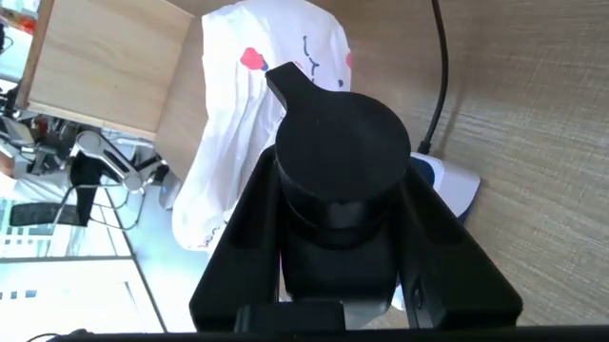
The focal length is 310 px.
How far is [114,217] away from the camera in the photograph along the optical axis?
2.906 m

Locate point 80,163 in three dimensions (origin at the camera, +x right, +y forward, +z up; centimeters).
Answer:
(-159.9, 220.3, 3.8)

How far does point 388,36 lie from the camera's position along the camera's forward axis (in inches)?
12.36

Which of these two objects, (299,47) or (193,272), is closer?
(299,47)

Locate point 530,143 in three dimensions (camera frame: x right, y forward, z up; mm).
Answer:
(152, 208, 17)

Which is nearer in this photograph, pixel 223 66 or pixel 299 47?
pixel 299 47

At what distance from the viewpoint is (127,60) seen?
672mm

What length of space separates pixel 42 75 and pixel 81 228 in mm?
2498

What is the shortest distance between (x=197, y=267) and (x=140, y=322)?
0.711 m

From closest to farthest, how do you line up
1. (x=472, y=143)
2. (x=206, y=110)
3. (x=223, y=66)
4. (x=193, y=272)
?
(x=472, y=143) < (x=223, y=66) < (x=206, y=110) < (x=193, y=272)

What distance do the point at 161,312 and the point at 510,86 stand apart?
2267 mm

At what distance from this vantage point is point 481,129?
23.2cm

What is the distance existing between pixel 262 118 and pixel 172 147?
0.323 m

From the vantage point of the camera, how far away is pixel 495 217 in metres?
0.214

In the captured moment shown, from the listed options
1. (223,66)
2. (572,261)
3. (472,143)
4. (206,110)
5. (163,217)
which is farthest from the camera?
(163,217)

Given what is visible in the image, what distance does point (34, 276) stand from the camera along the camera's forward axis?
212.7 cm

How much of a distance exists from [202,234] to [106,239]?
2925mm

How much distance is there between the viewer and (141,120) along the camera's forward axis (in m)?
0.737

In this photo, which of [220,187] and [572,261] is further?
[220,187]

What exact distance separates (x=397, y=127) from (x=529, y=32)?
0.207 meters

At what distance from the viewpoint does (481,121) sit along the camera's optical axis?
233mm

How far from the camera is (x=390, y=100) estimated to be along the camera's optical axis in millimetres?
298

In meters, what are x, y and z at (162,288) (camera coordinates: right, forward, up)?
(-0.934, 2.033, -0.786)
